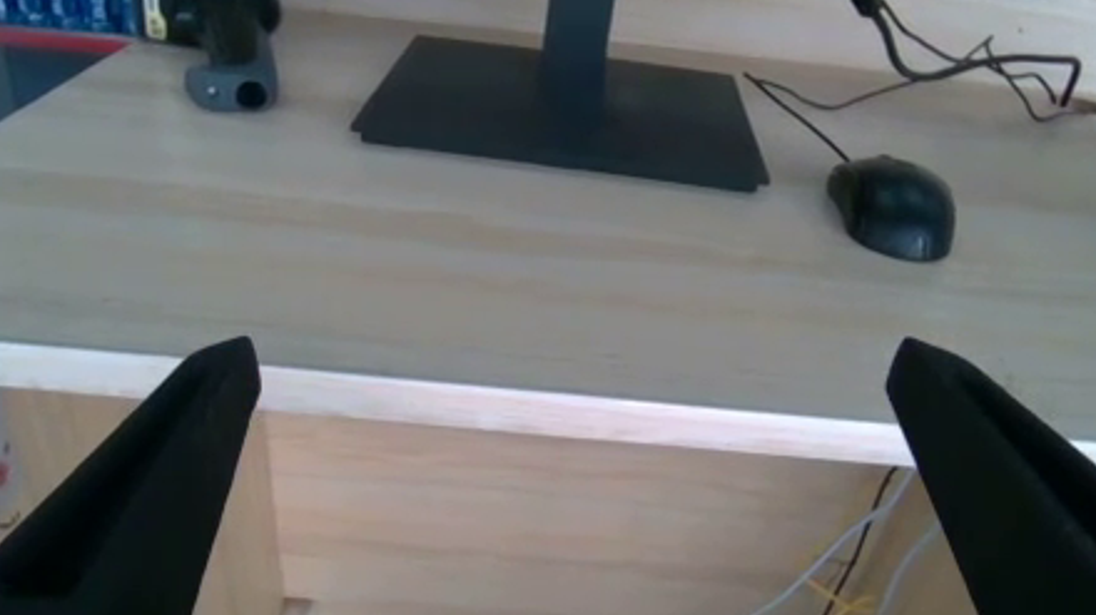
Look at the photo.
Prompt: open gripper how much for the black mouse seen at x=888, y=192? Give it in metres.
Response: 0.062 metres

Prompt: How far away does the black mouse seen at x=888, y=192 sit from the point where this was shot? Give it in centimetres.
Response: 38.1 centimetres

